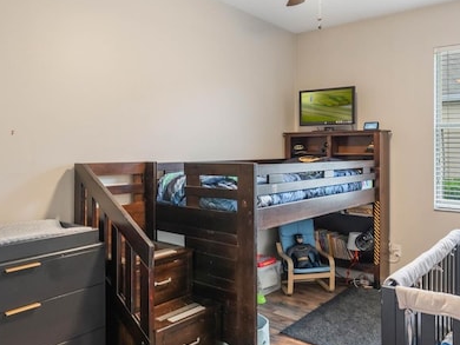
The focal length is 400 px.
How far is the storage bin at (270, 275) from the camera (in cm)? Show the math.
Edge pixels: (266, 255), (266, 295)
Actual span ≈ 35.4 cm
Span in the image = 295 − 255 = 40 px
Distance from the camera = focal length × actual span / span in the image = 400 × 35.4 / 40 = 354.0 cm
